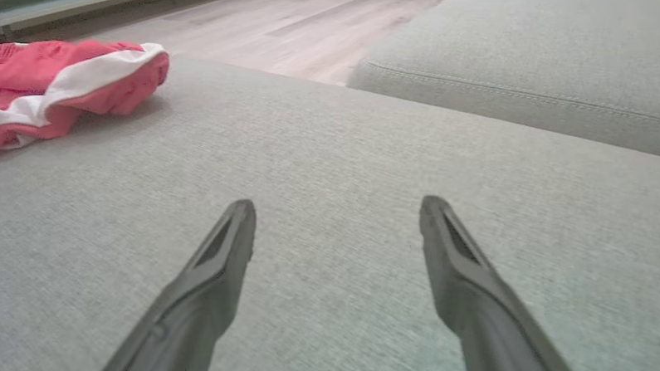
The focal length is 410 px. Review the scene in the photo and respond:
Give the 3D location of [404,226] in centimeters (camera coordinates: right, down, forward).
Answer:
(3.6, 2.0, 19.5)

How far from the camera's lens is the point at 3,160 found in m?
0.28

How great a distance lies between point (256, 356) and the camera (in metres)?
0.15

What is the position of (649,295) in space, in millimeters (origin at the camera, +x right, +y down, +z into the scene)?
(125, 43, 156)

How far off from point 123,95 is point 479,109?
0.37 metres

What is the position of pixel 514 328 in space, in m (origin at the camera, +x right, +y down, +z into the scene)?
(0.031, 0.024, 0.069)

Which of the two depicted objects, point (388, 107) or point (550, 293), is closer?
point (550, 293)

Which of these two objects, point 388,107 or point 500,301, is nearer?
point 500,301

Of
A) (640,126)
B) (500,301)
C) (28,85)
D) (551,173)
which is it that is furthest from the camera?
(640,126)

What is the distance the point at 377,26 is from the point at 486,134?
173.7cm

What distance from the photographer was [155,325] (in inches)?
2.75

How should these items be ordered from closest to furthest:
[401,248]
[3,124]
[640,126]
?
[401,248] < [3,124] < [640,126]

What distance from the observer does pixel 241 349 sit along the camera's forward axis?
14.9cm

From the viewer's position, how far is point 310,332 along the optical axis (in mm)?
153

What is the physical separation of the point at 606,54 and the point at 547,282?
1.342 feet

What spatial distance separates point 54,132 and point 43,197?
85mm

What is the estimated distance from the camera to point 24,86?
0.31m

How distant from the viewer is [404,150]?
25.9 centimetres

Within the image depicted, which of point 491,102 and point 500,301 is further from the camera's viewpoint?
point 491,102

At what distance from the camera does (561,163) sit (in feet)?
0.80

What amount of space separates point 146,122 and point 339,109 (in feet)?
0.49

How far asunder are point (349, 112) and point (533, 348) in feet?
0.88

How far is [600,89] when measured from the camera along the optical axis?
416mm
